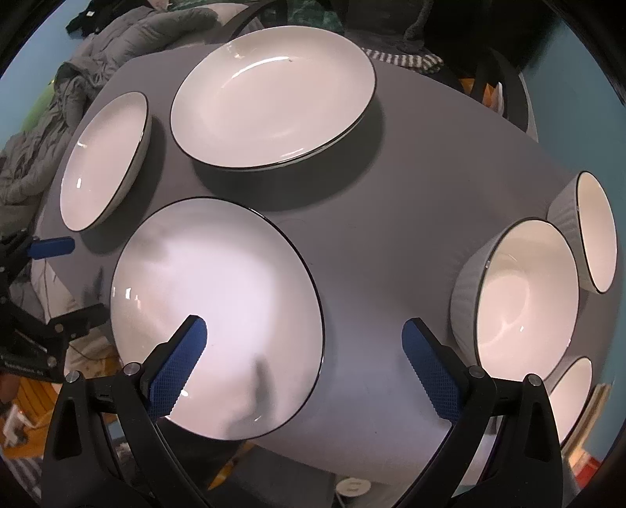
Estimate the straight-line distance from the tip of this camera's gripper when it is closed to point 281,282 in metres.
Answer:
0.031

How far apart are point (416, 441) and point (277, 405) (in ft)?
0.423

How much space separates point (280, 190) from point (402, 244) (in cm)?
9.9

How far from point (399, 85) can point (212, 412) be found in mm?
327

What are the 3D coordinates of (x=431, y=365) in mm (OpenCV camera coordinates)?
(50, 44, 77)

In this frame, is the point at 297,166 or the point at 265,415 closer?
the point at 265,415

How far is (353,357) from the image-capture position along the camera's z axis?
16.0cm

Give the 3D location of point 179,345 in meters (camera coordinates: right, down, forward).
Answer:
(-0.050, 0.037, 0.083)

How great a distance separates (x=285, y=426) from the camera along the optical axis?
161mm

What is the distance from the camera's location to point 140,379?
6.1 centimetres

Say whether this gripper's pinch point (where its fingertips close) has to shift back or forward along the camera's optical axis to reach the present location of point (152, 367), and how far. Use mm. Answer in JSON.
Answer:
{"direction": "back", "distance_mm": 61}

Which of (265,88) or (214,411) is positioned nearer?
(214,411)

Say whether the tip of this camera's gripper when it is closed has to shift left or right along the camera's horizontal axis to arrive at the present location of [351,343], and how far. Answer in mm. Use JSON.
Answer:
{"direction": "right", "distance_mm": 33}

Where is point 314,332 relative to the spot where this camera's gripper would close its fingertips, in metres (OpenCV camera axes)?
(0.006, 0.011, 0.011)

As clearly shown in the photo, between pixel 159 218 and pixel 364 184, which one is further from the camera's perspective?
pixel 364 184

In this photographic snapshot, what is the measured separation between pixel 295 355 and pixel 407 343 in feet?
0.239

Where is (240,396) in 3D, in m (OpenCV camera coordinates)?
(-0.047, 0.106, 0.152)

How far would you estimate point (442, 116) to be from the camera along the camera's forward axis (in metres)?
0.168

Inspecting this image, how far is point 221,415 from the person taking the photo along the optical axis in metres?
0.145

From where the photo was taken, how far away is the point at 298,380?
0.141 m

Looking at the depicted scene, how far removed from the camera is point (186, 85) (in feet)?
0.519

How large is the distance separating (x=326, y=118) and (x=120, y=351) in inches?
9.87

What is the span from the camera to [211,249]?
0.517 feet

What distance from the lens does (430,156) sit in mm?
167

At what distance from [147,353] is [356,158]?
0.230 metres
